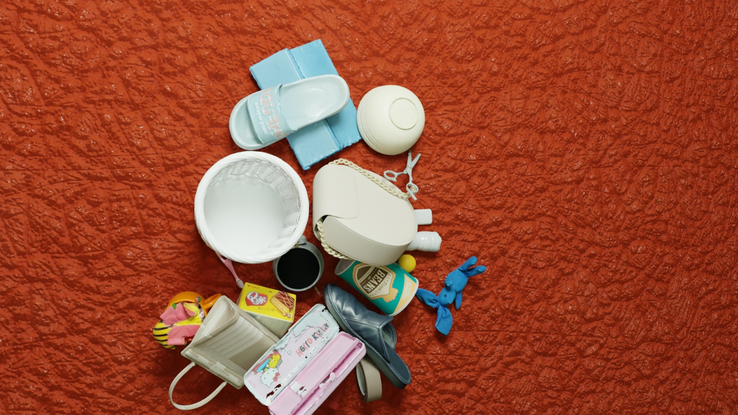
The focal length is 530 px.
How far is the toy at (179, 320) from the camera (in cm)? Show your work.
Edges: (197, 294), (163, 346)
Real span across the view ≈ 11.0 cm
Apparent span = sqrt((197 - 163)^2 + (346 - 294)^2) = 62 px
Distance = focal length * real span / apparent span = 530 * 11.0 / 62 = 94.0 cm
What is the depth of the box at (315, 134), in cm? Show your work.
Edges: (282, 49), (338, 151)
Real span across the view ≈ 23.8 cm
Apparent span = sqrt((338 - 282)^2 + (151 - 49)^2) = 116 px
Distance = focal length * real span / apparent span = 530 * 23.8 / 116 = 108.7 cm
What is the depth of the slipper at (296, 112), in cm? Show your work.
Edges: (230, 133), (344, 79)
Real span across the view ≈ 24.3 cm
Apparent span = sqrt((344 - 230)^2 + (133 - 79)^2) = 126 px
Distance = focal length * real span / apparent span = 530 * 24.3 / 126 = 102.2 cm
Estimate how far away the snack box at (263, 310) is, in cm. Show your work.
Edges: (237, 302), (294, 317)
Real span across the view ≈ 11.4 cm
Apparent span = sqrt((294 - 237)^2 + (317 - 302)^2) = 59 px
Distance = focal length * real span / apparent span = 530 * 11.4 / 59 = 102.4 cm
